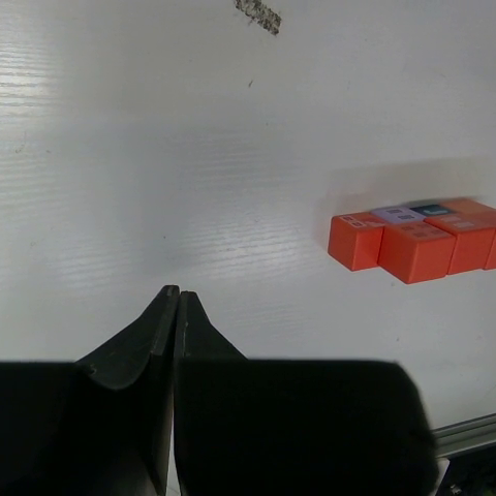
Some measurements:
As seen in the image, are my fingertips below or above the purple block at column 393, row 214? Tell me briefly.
The fingertips appear below the purple block at column 393, row 214 in the image.
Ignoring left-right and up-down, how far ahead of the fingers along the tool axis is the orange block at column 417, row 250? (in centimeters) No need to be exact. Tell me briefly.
Roughly 7 cm ahead of the tips.
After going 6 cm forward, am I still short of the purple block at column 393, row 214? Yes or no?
yes
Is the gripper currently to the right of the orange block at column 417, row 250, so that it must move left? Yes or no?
no
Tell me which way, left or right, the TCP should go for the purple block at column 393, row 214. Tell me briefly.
Going by the photo, right.
